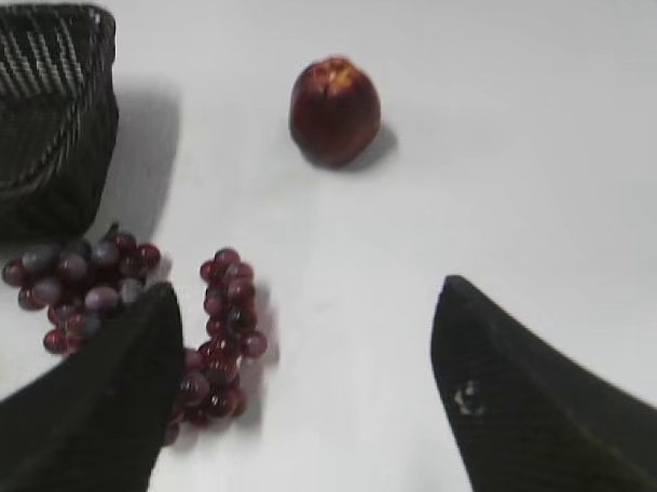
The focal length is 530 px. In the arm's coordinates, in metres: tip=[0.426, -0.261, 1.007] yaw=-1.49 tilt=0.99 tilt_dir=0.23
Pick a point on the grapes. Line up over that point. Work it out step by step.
Grapes: pixel (101, 300)
Spot straight below the gripper: (382, 450)
Error right in the picture ≈ -0.152 m
Error up in the picture ≈ 0.080 m
Picture right, in the arm's axes = (cos(yaw), sin(yaw)) = (cos(-1.49), sin(-1.49)) = (0.081, -0.997)
Picture up, in the arm's axes = (-sin(yaw), cos(yaw)) = (0.997, 0.081)
Move = error right · picture right + error up · picture up = -0.152 · (0.081, -0.997) + 0.080 · (0.997, 0.081) = (0.067, 0.158) m
Goal = tip + move = (0.426, -0.261) + (0.067, 0.158) = (0.493, -0.103) m
Length of the move = √(0.067² + 0.158²) = 0.172 m
Already lined up (within 0.02 m)? 0.172 ≥ 0.02, so no
